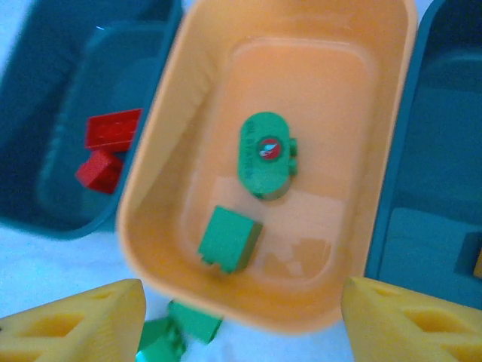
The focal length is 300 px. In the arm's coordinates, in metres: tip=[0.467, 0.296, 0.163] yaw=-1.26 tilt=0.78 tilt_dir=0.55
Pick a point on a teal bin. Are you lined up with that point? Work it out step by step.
Teal bin: pixel (53, 90)
Spot straight below the gripper: (284, 281)
Error right in the picture ≈ -0.230 m
Error up in the picture ≈ 0.192 m
Picture right, in the arm's axes = (cos(yaw), sin(yaw)) = (cos(-1.26), sin(-1.26)) = (0.306, -0.952)
Picture up, in the arm's axes = (-sin(yaw), cos(yaw)) = (0.952, 0.306)
Move = error right × picture right + error up × picture up = -0.230 × (0.306, -0.952) + 0.192 × (0.952, 0.306) = (0.112, 0.278) m
Target = tip + move = (0.467, 0.296) + (0.112, 0.278) = (0.579, 0.574) m
Length of the move = √(0.112² + 0.278²) = 0.300 m
Lined up (within 0.02 m)? 0.300 ≥ 0.02, so no
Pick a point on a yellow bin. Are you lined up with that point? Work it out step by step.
Yellow bin: pixel (162, 151)
Spot straight below the gripper: (284, 281)
Error right in the picture ≈ -0.084 m
Error up in the picture ≈ 0.096 m
Picture right, in the arm's axes = (cos(yaw), sin(yaw)) = (cos(-1.26), sin(-1.26)) = (0.306, -0.952)
Picture up, in the arm's axes = (-sin(yaw), cos(yaw)) = (0.952, 0.306)
Move = error right × picture right + error up × picture up = -0.084 × (0.306, -0.952) + 0.096 × (0.952, 0.306) = (0.066, 0.109) m
Target = tip + move = (0.467, 0.296) + (0.066, 0.109) = (0.533, 0.405) m
Length of the move = √(0.066² + 0.109²) = 0.127 m
Lined up (within 0.02 m)? 0.127 ≥ 0.02, so no
